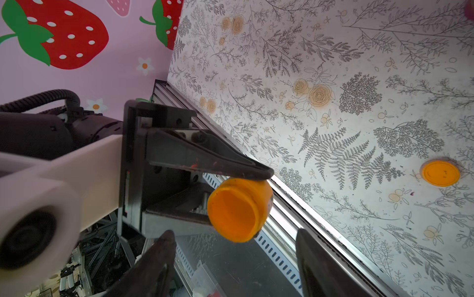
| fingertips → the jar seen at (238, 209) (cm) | 1.9 |
